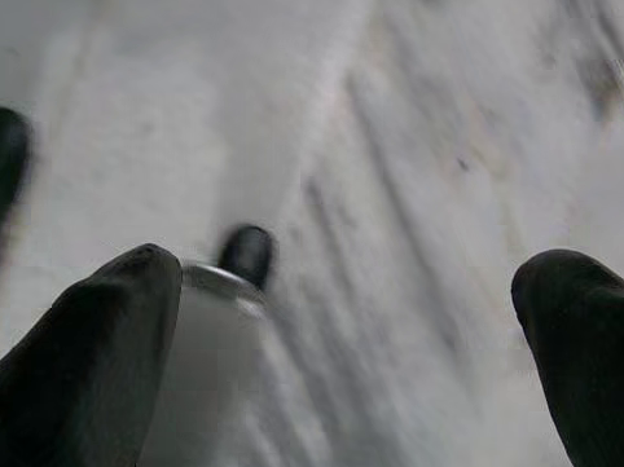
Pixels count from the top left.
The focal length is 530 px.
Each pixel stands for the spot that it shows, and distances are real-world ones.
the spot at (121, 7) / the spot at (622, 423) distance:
0.637 m
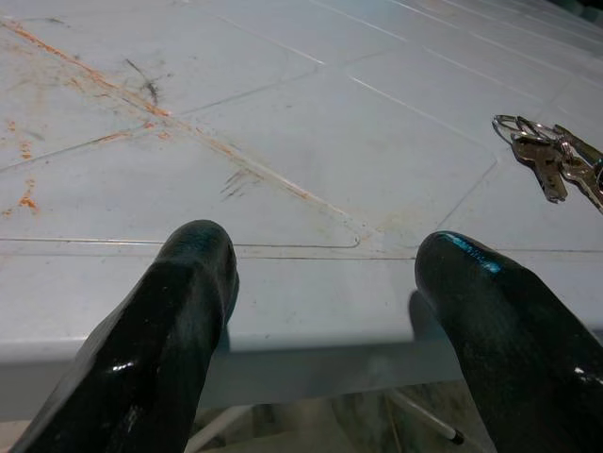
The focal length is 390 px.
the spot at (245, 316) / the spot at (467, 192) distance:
0.117 m
